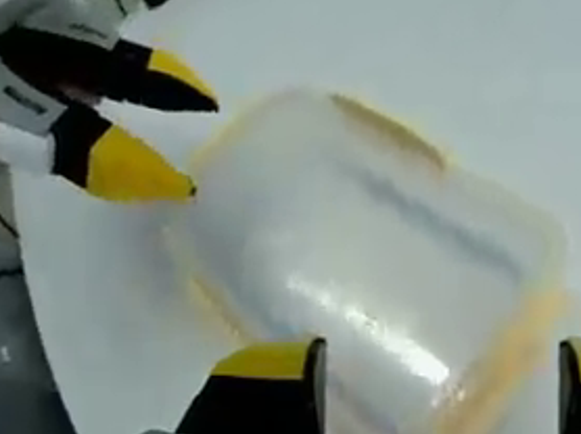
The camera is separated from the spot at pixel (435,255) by 22 cm.
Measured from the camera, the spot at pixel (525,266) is 20 cm away.
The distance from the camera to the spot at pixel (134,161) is 18 cm.
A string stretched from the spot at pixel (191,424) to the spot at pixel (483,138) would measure 23 cm.
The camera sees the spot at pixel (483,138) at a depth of 24 cm.
